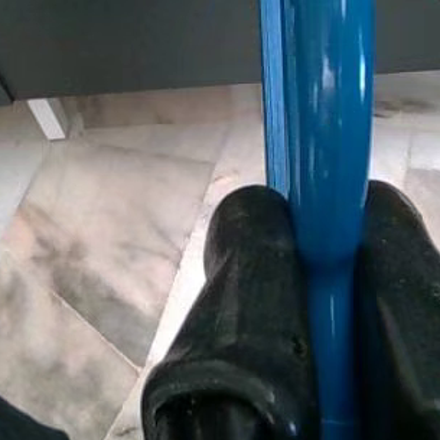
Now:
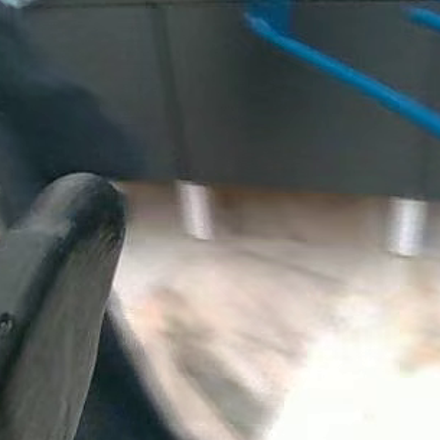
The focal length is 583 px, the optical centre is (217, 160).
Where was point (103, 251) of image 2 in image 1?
on the gripper
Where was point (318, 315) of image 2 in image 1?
[192, 207]
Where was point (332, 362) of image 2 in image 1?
hidden
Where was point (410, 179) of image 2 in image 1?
hidden
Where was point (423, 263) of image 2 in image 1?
hidden
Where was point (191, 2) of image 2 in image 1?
out of view
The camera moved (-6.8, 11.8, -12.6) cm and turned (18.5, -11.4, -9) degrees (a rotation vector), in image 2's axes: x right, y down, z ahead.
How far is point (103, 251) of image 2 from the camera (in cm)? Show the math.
Same point in image 1: it moves with the camera, so can't triangulate
Estimated depth ≈ 9.1 cm
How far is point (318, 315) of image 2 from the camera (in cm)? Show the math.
Same point in image 1: (192, 207)
Lens distortion: small
Corrected for the turn = (192, 207) rotated by (-18.5, 11.4, 9) degrees = (288, 415)
Disparity in y = 415 − 315 = 100 px
Pixels from centre = 415 − 160 = 255 px
Depth = (focal length × move down − pixels from centre × move ahead) / disparity = (583 × 11.8 − 255 × (-12.6)) / 100 = (6879.4 − (-3213)) / 100 = 10092.4 / 100 = 100.9 cm
